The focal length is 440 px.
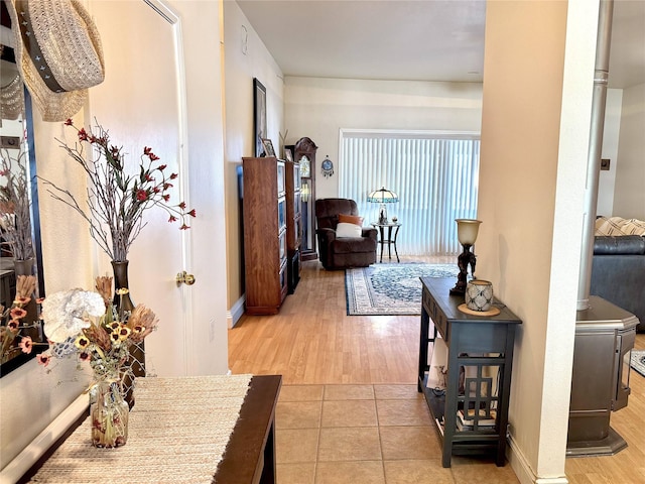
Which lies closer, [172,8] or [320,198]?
[172,8]

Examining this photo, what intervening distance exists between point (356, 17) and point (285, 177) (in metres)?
1.95

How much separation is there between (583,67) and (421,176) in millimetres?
6290

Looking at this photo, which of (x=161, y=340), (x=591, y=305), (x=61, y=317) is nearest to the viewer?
(x=61, y=317)

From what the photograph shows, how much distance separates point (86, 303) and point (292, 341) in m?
3.09

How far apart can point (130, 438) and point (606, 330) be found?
7.16ft

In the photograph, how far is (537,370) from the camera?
6.39 feet

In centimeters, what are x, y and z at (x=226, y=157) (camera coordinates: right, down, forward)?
(-87, -76, 397)

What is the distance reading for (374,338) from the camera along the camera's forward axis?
3.97 metres

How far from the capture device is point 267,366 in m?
3.37

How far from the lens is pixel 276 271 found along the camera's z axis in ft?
14.9

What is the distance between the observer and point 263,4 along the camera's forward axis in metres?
4.15

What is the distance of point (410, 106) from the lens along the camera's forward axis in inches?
298

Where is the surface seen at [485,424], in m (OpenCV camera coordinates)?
(0.81, 0.91, 2.20)

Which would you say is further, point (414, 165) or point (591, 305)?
point (414, 165)

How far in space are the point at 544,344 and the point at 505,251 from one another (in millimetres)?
562

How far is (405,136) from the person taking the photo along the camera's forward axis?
7766mm

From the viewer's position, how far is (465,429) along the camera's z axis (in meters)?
2.19

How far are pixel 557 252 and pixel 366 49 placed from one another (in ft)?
15.0

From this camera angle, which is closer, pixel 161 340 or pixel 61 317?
pixel 61 317

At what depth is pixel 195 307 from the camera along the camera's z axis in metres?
2.21

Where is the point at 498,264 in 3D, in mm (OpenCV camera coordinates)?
(958, 124, 2398)

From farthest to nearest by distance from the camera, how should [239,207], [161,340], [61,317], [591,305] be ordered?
[239,207] > [591,305] > [161,340] > [61,317]
